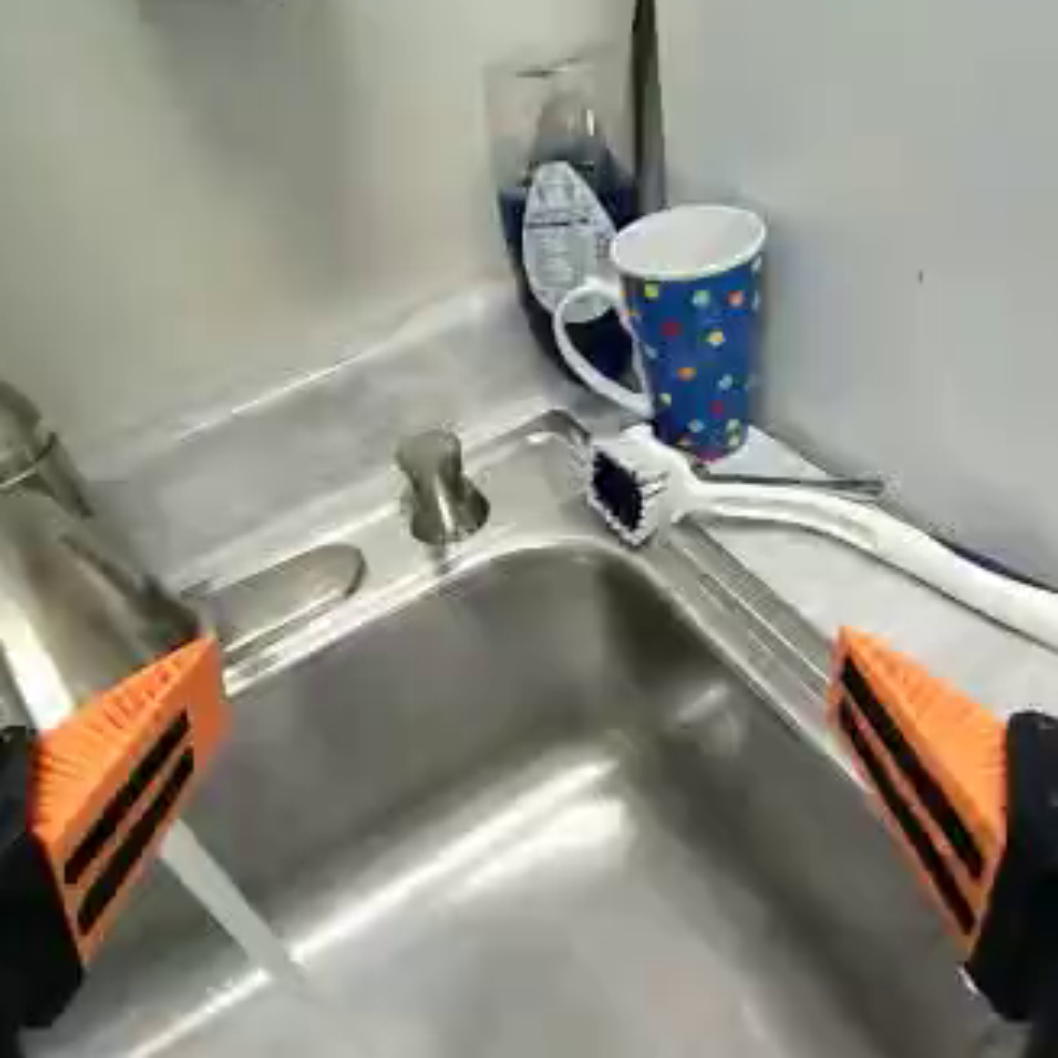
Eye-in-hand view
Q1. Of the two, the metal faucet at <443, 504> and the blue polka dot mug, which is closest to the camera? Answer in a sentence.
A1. Of the blue polka dot mug and the metal faucet at <443, 504>, the one nearer the lens is the blue polka dot mug.

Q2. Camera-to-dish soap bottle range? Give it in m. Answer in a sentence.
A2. Relative to the camera, the dish soap bottle sits at a depth of 0.46 metres.

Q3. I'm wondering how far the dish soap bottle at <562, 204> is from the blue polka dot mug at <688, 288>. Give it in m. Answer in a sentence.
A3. The 3D distance between the blue polka dot mug at <688, 288> and the dish soap bottle at <562, 204> comes to 0.10 metres.

